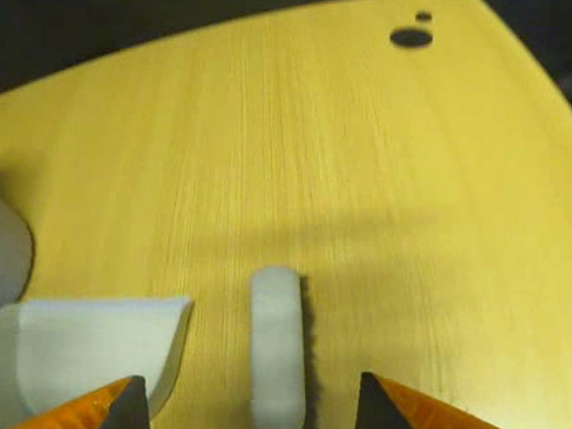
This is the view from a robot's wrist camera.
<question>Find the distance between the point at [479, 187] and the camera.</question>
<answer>Somewhere near 335 mm.</answer>
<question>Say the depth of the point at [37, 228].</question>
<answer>Looks like 418 mm.</answer>
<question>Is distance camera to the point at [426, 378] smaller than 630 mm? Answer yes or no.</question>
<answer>yes</answer>
